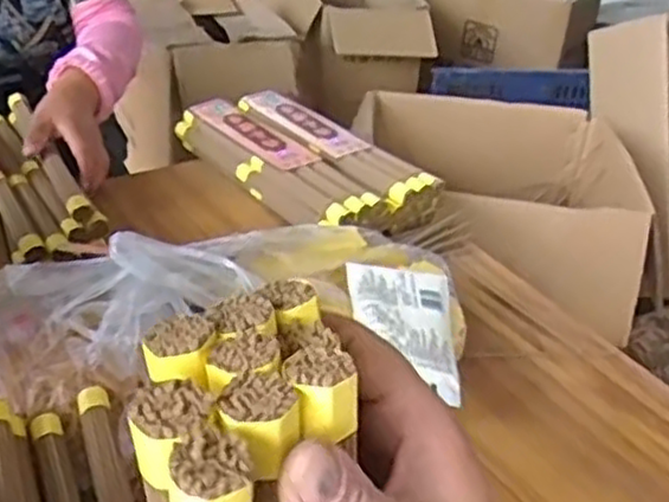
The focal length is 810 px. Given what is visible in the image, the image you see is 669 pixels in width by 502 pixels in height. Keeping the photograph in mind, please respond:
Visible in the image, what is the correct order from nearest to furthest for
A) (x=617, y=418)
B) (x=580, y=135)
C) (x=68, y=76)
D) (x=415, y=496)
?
(x=415, y=496), (x=617, y=418), (x=68, y=76), (x=580, y=135)

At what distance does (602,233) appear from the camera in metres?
1.078

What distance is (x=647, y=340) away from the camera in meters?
1.524

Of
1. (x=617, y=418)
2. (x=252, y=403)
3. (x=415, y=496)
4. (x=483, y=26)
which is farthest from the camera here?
(x=483, y=26)

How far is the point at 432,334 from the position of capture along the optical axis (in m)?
0.682

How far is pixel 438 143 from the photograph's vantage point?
156.7 cm

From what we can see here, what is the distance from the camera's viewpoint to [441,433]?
0.909 ft

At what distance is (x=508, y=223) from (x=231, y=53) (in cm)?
69.5

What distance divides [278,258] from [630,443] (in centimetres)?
32.9

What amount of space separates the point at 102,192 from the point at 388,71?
3.357 ft

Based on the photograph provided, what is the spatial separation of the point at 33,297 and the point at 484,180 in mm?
1028

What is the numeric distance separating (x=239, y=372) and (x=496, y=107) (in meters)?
1.302

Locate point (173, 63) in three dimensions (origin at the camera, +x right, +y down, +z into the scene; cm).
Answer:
(-29.5, -34.4, 148.7)

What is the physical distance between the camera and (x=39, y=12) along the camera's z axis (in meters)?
1.070

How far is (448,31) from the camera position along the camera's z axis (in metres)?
2.176

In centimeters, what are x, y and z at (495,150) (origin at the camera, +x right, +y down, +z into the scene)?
(29.9, -18.6, 151.2)

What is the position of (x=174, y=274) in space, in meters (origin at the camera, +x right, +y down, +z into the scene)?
(-0.128, 0.019, 0.653)

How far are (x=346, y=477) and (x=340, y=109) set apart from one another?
169.7 cm

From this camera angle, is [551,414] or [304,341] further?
[551,414]

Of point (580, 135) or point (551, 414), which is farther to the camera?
point (580, 135)

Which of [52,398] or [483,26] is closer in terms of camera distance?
[52,398]

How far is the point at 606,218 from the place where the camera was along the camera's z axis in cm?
107.4

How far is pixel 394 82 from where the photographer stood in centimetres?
186.3
